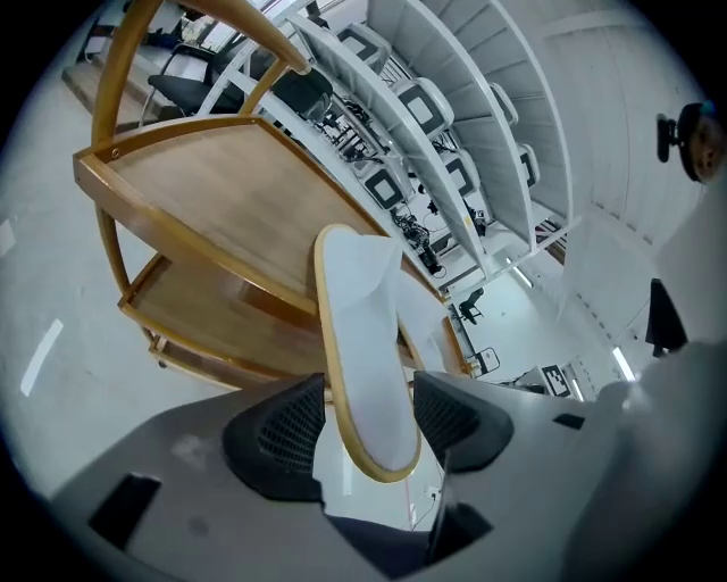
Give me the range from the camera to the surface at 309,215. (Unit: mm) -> About 199 mm
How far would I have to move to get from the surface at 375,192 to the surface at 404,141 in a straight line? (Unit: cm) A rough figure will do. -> About 39 cm
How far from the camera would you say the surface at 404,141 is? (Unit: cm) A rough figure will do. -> About 84 cm
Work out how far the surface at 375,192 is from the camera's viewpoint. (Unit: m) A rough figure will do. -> About 0.93 m
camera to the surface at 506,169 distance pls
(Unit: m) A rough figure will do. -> About 0.74 m
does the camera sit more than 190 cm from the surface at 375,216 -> No
